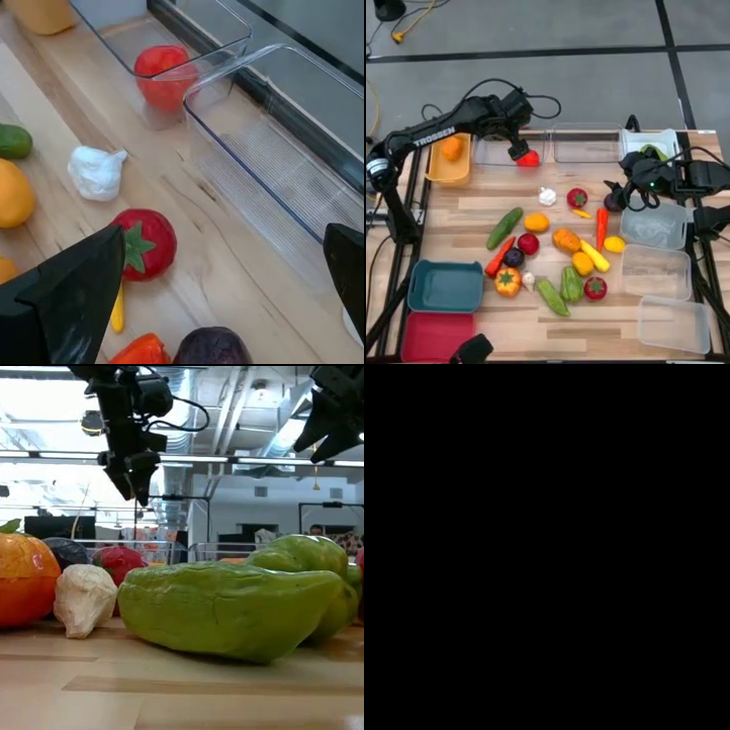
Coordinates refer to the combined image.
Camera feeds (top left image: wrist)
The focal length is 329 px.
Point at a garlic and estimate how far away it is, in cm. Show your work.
Pixel: (97, 172)
Edges: (66, 170), (120, 176)
Apparent span = √((120 − 66)² + (176 − 170)²) = 54 px
Actual span ≈ 5.9 cm
Distance from the camera = focal length × actual span / apparent span = 329 × 5.9 / 54 = 35.9 cm
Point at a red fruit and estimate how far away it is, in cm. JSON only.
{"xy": [163, 79], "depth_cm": 32.9}
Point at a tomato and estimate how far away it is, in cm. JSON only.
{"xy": [142, 243], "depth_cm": 27.5}
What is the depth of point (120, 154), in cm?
38.8
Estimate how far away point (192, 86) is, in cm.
31.9
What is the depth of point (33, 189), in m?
0.365
